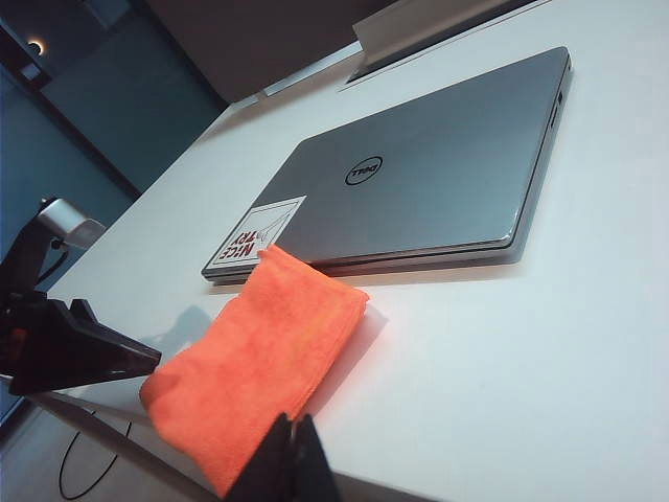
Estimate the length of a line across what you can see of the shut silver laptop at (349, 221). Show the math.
Physical span ≈ 32.2 cm
Opposite edges: (203, 275), (551, 148)
Span in the image = √((551 − 203)² + (275 − 148)²) = 370 px
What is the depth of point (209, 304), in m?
0.45
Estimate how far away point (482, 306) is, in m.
0.27
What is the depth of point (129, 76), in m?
2.80
